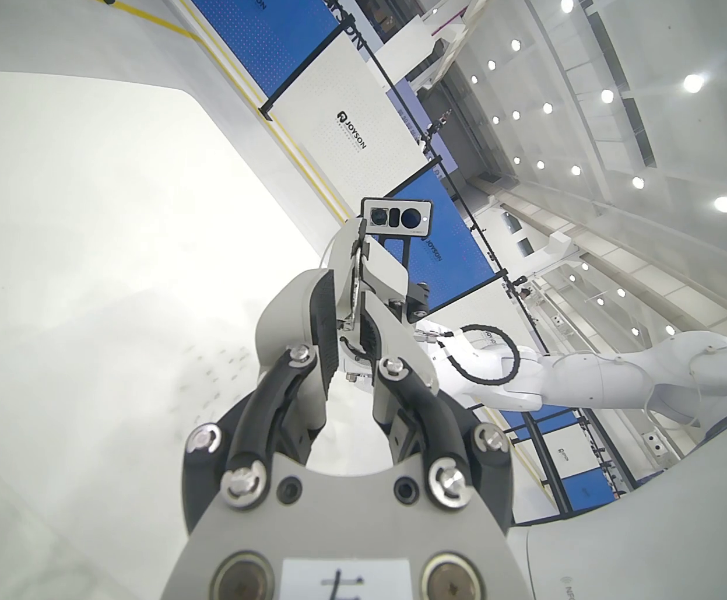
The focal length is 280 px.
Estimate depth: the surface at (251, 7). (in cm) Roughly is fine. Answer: 211
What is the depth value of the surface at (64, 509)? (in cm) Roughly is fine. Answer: 15
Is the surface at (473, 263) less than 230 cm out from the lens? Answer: no
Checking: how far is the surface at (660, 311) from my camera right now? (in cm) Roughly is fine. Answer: 420
